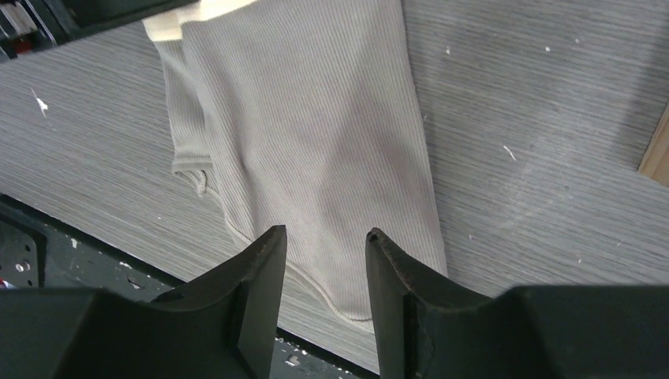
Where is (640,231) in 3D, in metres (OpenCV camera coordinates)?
(0.156, 0.019, 0.170)

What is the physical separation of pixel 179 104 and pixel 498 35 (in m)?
0.189

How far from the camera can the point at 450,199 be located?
7.61 inches

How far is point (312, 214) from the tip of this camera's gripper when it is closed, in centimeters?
7.3

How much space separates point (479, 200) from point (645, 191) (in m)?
0.075

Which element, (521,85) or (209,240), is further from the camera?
(209,240)

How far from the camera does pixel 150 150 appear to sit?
0.810 ft

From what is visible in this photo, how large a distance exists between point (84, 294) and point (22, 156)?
0.354m

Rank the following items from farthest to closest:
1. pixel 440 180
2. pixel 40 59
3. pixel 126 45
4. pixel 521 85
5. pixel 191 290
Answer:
pixel 40 59 → pixel 126 45 → pixel 440 180 → pixel 521 85 → pixel 191 290

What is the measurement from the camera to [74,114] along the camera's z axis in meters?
0.259

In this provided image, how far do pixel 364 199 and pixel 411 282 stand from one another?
125 millimetres

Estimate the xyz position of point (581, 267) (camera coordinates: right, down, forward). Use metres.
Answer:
(0.136, 0.040, 0.183)

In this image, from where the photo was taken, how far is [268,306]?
0.351 feet

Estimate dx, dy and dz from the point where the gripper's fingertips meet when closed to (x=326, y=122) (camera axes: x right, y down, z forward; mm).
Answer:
(1, -60, 52)

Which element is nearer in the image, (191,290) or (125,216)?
(191,290)

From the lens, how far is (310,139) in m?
0.208

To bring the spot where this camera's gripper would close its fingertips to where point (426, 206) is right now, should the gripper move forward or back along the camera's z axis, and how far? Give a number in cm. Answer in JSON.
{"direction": "forward", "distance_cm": 4.8}

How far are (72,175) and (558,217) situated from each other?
350 mm

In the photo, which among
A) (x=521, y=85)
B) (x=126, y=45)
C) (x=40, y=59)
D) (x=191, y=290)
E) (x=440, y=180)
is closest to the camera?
(x=191, y=290)

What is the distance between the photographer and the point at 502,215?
18.7cm

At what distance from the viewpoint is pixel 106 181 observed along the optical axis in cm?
26.9

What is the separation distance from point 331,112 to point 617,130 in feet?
0.466

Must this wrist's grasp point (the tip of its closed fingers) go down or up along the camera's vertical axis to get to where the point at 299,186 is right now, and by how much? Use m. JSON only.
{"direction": "up", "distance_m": 0.023}

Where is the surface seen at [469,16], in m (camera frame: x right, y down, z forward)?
(0.068, -0.086, 0.165)

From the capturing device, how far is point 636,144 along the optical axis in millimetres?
160

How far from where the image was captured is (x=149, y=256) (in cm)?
27.9
